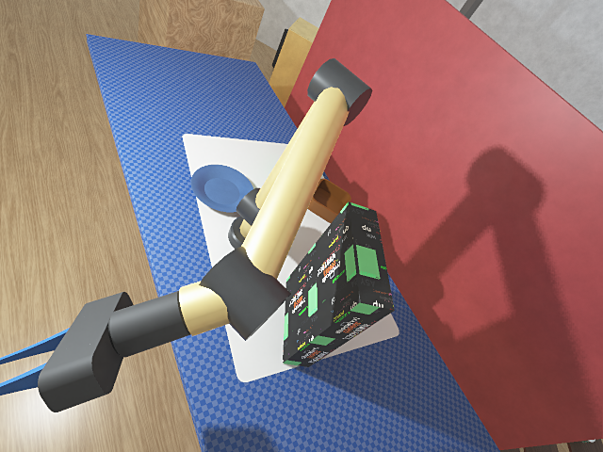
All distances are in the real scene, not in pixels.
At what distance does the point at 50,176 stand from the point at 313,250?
4.545 feet

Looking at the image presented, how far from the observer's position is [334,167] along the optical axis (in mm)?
1422

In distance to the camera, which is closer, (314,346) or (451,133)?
(314,346)

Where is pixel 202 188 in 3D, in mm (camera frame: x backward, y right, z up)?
(-832, -254, 95)

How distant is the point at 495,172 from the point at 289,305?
67.0cm

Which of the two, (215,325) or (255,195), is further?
(255,195)

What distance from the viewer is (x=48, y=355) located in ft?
3.48

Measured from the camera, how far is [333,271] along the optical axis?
553 mm

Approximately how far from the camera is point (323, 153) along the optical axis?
1.571 feet

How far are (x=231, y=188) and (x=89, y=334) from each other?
58.0 cm

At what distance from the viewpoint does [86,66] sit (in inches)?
76.03

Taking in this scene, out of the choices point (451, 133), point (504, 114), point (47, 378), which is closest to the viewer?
point (47, 378)

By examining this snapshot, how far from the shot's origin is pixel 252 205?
0.70m

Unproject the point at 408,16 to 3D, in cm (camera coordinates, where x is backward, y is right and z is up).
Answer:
(-104.1, 34.1, 66.9)

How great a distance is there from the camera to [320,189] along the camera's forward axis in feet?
3.39

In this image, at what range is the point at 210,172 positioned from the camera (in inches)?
34.31

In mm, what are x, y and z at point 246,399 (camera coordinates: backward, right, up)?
(-592, -100, -316)

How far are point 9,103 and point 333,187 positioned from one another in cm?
166.4

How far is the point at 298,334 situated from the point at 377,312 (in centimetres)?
20.7

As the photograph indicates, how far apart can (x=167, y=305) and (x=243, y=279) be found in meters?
0.09

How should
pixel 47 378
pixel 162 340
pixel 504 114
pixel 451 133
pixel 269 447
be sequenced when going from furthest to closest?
pixel 451 133, pixel 504 114, pixel 269 447, pixel 162 340, pixel 47 378

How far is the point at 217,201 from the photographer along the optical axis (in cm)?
83.3
